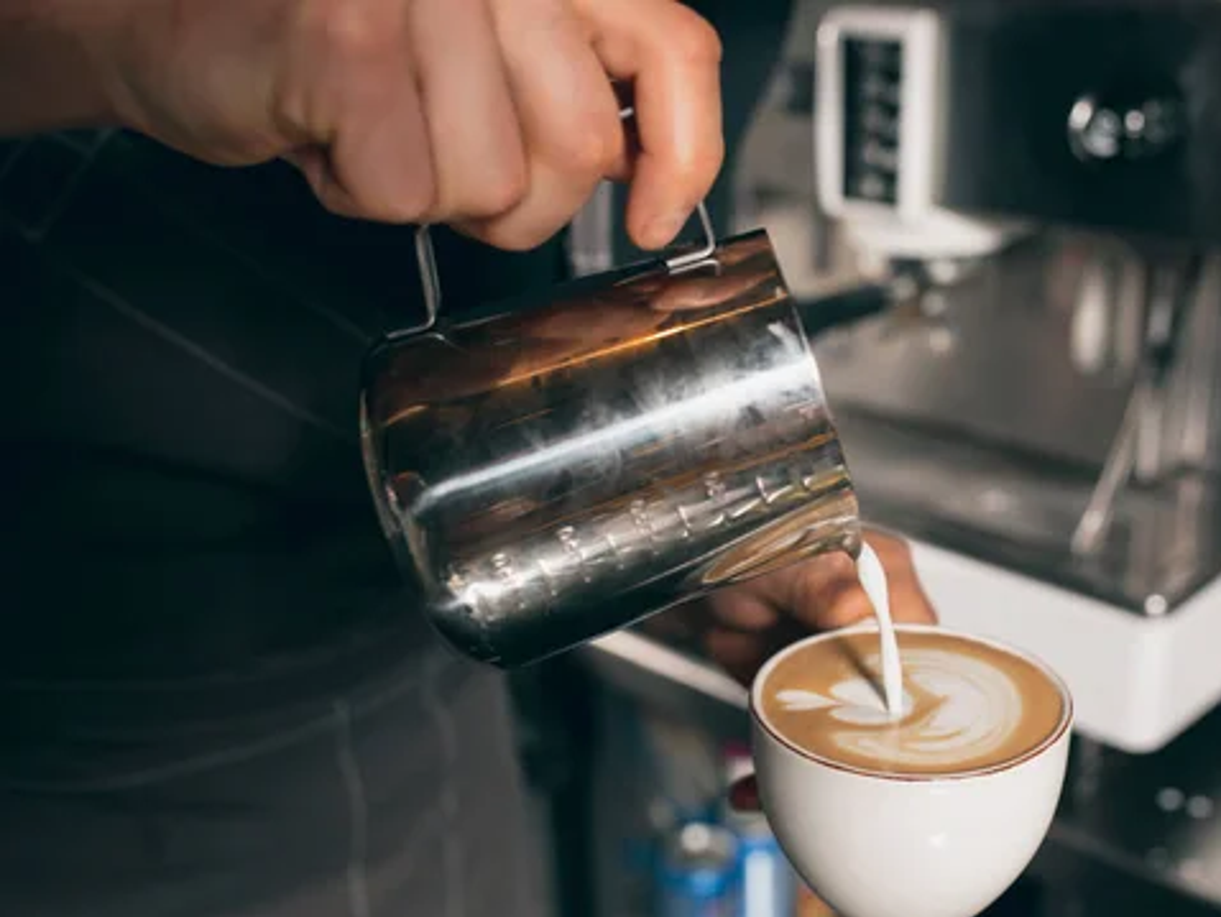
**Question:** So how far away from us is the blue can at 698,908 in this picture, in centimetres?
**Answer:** 133.6 cm.

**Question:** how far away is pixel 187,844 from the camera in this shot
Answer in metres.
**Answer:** 0.868 m.

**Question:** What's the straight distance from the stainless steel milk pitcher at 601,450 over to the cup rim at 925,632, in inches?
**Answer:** 5.6 in.

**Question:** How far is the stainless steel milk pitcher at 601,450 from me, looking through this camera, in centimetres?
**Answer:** 67.2 cm.

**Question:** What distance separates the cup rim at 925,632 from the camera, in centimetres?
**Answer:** 75.7 cm.

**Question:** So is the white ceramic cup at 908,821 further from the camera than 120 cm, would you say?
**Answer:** No.

